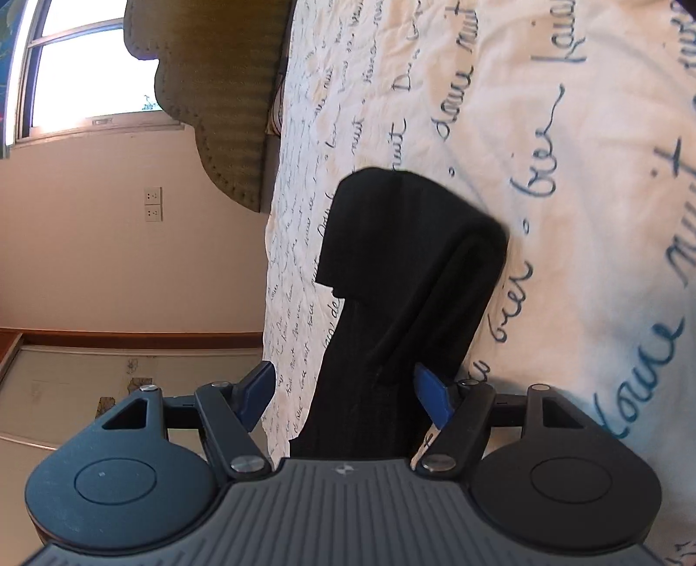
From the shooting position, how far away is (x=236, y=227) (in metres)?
1.52

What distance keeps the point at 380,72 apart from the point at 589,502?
0.25m

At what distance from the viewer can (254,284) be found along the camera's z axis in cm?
173.4

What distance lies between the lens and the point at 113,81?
0.96 m

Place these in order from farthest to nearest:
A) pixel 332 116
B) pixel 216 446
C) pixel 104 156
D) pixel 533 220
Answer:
1. pixel 104 156
2. pixel 332 116
3. pixel 533 220
4. pixel 216 446

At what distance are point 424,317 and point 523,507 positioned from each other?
8.9 cm

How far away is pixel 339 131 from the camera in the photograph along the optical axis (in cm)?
26.4

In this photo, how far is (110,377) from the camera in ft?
4.66

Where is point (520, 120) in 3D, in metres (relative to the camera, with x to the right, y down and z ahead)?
(0.067, -0.070, 0.101)

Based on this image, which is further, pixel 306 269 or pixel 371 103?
pixel 306 269

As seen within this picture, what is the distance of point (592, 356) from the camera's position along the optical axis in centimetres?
8.3

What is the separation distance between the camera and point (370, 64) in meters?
0.20

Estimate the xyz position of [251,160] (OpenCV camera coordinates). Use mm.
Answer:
(-445, -624, 1330)

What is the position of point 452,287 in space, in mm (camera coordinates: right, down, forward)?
(39, -4, 121)

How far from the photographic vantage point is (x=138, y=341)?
5.465 ft

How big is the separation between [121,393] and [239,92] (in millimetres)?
1574

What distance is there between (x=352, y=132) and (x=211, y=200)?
138.9 cm

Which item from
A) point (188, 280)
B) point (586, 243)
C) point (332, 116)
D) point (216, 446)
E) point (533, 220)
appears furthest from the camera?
point (188, 280)

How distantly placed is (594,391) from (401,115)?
18.0 centimetres

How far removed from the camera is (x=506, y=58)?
0.320 ft

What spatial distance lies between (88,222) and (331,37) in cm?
165.9

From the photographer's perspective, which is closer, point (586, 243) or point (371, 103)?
point (586, 243)

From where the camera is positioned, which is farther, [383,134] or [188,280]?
[188,280]
